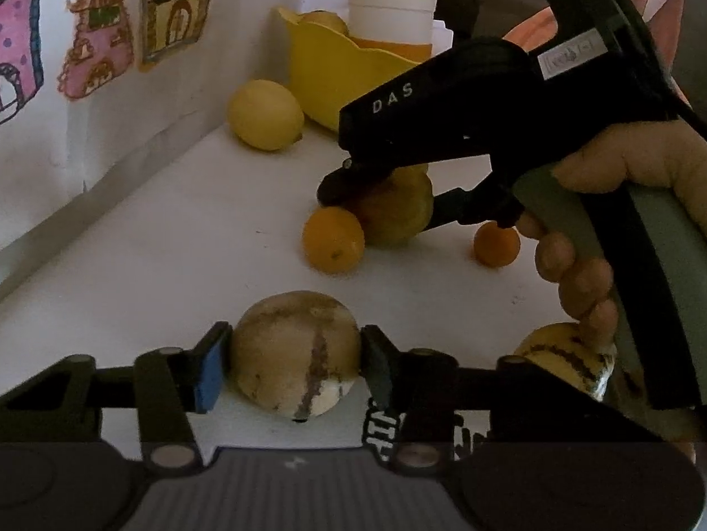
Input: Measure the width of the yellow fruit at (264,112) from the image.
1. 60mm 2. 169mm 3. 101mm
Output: 1.
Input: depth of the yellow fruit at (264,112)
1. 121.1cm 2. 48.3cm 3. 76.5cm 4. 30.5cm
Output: 4.
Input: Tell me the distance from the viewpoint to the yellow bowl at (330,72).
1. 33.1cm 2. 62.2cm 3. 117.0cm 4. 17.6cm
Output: 1.
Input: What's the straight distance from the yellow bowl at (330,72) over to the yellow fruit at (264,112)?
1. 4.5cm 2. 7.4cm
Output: 2.
